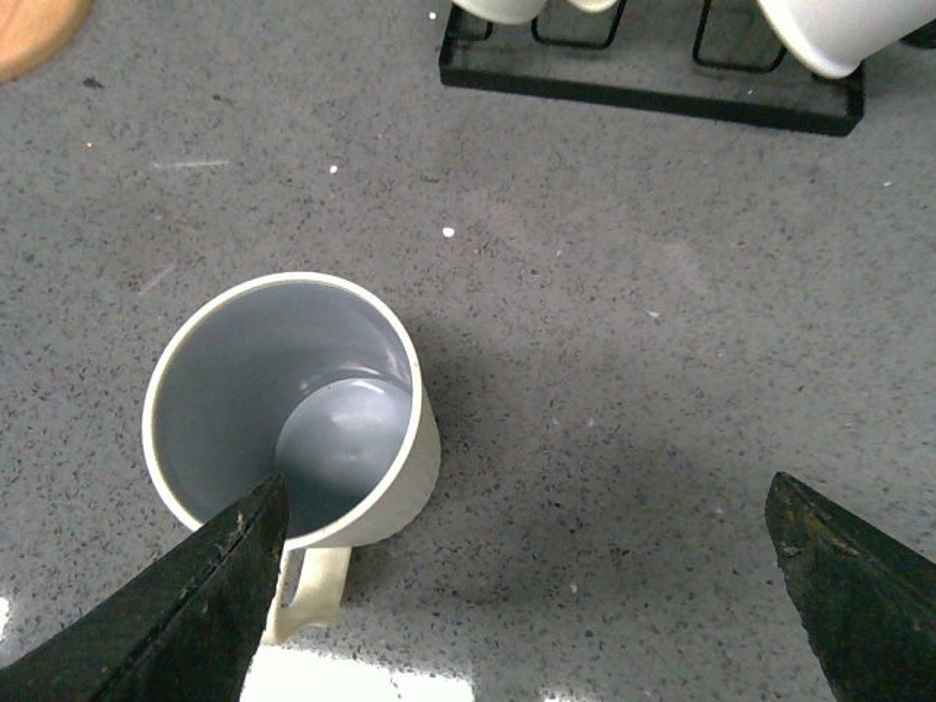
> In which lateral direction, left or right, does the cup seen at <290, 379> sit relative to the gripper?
left
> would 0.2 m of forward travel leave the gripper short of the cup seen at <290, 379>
no
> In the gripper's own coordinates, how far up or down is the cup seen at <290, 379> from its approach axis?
0.062 m down
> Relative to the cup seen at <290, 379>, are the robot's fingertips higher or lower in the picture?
lower
